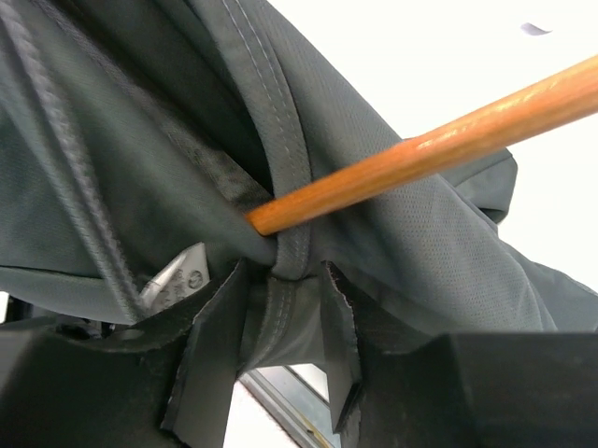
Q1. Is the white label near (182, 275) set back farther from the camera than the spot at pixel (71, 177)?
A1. yes

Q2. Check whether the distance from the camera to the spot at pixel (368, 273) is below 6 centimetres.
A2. no

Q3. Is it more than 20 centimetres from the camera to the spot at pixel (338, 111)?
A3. no

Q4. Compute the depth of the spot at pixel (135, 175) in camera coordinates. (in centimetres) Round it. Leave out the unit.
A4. 12

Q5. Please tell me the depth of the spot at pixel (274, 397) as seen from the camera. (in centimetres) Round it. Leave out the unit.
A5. 33

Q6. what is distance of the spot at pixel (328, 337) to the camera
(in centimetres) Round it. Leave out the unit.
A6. 12

